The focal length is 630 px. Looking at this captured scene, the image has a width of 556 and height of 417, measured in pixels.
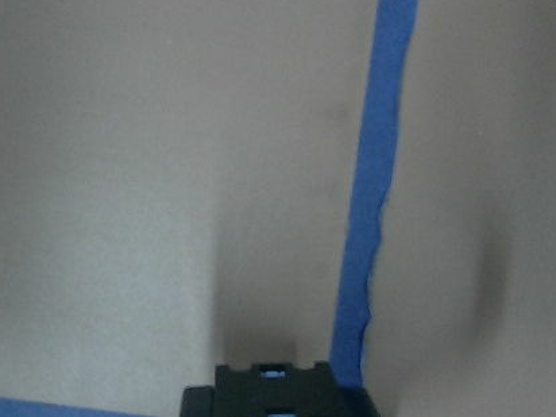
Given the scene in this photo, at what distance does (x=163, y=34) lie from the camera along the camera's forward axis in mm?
161

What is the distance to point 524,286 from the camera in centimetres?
17.1

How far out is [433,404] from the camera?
0.174 metres

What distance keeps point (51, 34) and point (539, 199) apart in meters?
0.134

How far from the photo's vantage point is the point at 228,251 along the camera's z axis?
0.168 metres

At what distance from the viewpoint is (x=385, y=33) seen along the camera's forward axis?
0.533 ft

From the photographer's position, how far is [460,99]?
0.541ft

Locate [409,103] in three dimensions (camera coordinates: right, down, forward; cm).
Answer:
(3.4, -2.7, 16.5)

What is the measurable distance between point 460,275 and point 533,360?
3.0 centimetres

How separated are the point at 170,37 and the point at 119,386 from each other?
9.6cm

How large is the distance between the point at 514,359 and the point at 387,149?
66 millimetres

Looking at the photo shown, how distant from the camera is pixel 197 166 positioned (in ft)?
0.542

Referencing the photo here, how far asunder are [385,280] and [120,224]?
0.237 feet

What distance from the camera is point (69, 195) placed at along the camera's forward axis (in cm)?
16.6

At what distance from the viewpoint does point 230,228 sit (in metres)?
0.167

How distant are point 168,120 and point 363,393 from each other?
0.278ft

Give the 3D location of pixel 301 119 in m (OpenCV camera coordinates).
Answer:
(0.006, -0.023, 0.164)

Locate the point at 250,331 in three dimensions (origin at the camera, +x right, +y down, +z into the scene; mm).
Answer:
(-8, 33, 170)
